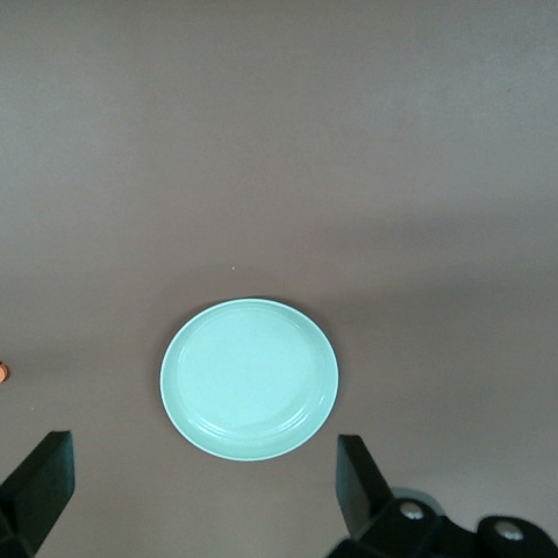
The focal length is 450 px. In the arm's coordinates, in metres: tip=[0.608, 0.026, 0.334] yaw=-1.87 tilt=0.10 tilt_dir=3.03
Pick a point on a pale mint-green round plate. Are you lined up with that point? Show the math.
Pale mint-green round plate: at (250, 374)
Going straight down, the gripper lands at: (219, 269)
Offset right in the image ≈ 0.032 m
Offset up in the image ≈ -0.124 m
Image right, in the arm's axes = (cos(yaw), sin(yaw)) = (cos(-1.87), sin(-1.87)) = (-0.295, -0.956)
Image up, in the arm's axes = (-sin(yaw), cos(yaw)) = (0.956, -0.295)
Move = offset right × image right + offset up × image up = 0.032 × (-0.295, -0.956) + (-0.124) × (0.956, -0.295) = (-0.128, 0.006) m
Target = tip + move = (0.608, 0.026) + (-0.128, 0.006) = (0.480, 0.032) m
Length of the move = √((-0.128)² + 0.006²) = 0.128 m
Lined up (within 0.02 m)? 0.128 ≥ 0.02, so no
